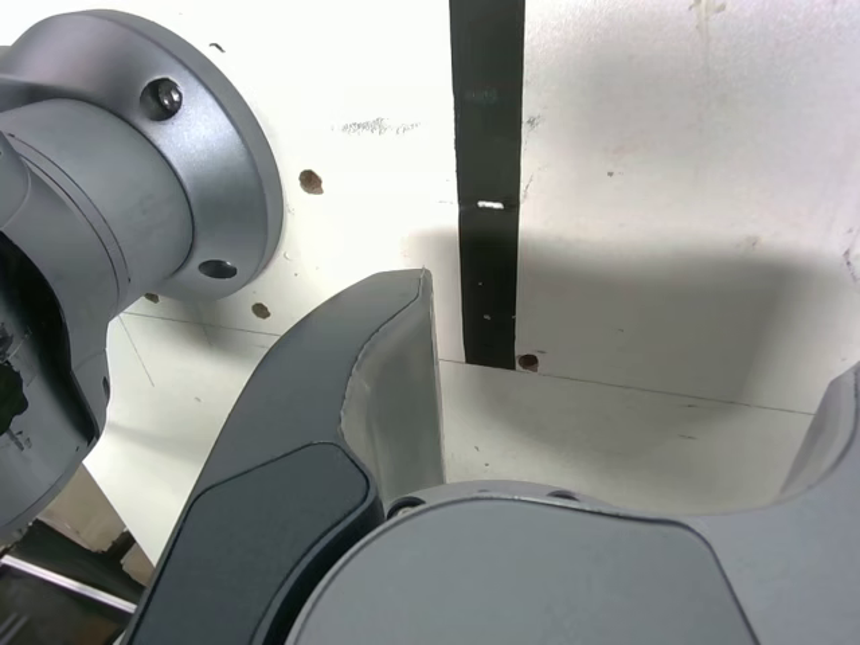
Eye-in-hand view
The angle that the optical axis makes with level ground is 50°.
